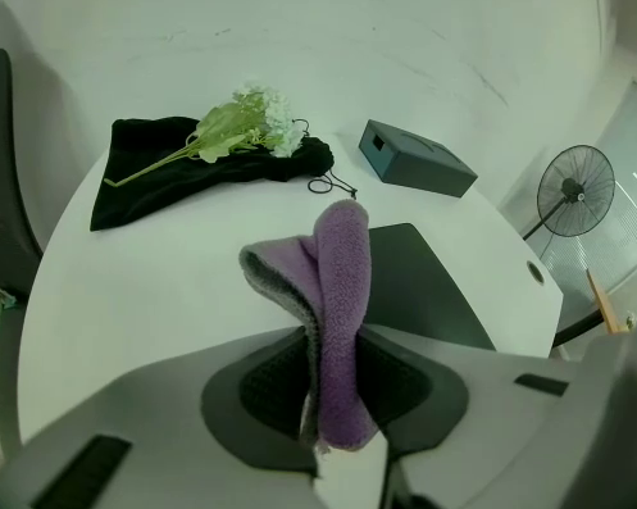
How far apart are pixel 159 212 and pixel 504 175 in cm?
162.9

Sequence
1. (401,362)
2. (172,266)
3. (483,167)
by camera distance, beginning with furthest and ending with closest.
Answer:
(483,167) → (172,266) → (401,362)

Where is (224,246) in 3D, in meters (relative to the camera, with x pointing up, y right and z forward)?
(0.006, -0.090, 0.178)

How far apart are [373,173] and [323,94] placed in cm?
20.4

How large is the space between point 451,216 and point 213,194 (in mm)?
405

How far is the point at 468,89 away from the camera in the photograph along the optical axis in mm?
366

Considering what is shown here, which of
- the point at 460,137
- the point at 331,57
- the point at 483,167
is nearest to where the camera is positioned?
the point at 331,57

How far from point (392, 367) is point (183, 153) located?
314 mm

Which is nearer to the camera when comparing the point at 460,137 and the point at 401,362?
the point at 401,362

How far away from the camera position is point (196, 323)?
13.3 centimetres

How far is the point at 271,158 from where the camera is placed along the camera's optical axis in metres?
0.228

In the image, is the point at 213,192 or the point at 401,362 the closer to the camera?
the point at 401,362

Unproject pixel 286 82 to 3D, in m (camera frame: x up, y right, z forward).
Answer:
(0.324, -0.066, 0.284)

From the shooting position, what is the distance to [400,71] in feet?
1.005

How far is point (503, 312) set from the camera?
210mm

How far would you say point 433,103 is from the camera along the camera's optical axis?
0.395m

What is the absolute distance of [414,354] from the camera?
71 mm

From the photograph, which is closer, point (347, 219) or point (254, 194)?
point (347, 219)

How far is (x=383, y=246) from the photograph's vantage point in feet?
0.685

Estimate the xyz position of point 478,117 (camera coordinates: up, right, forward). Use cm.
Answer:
(48.7, 58.3, 46.7)

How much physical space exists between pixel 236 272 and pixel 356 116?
0.441m

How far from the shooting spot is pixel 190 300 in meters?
0.141

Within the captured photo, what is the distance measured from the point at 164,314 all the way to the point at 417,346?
0.171 m
